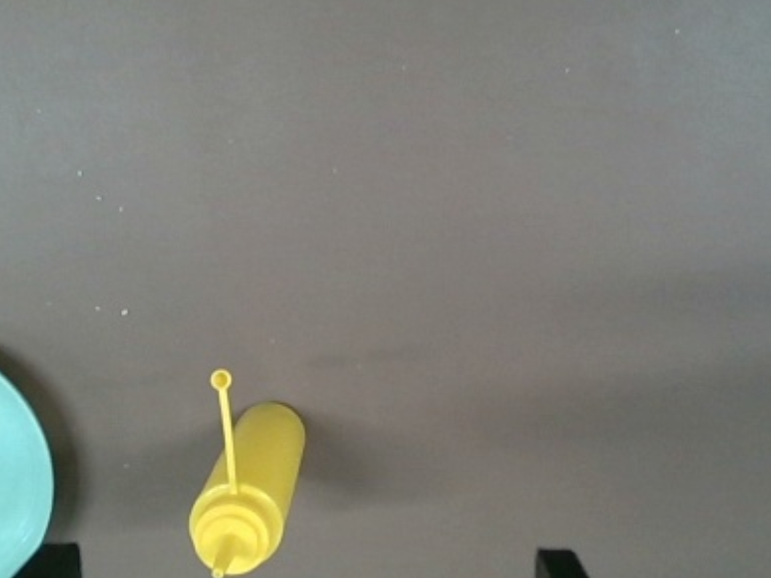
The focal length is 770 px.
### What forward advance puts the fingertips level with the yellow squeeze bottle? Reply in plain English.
The yellow squeeze bottle: 21.1 centimetres.

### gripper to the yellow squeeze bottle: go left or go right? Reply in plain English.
Left for the yellow squeeze bottle.

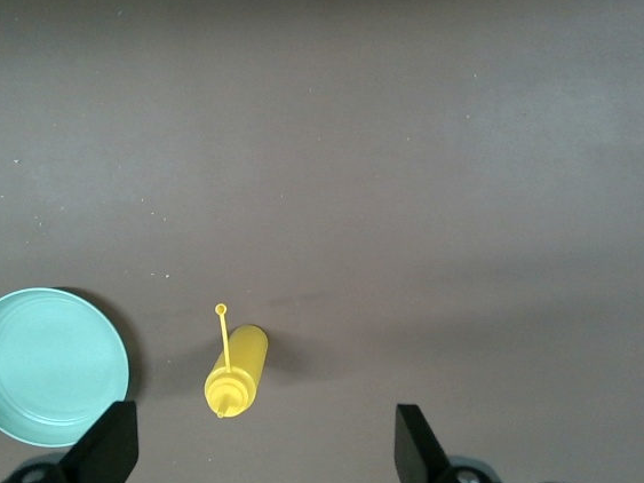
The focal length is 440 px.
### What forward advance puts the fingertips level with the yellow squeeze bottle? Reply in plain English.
The yellow squeeze bottle: 22.3 centimetres.

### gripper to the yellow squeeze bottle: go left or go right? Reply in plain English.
Left for the yellow squeeze bottle.

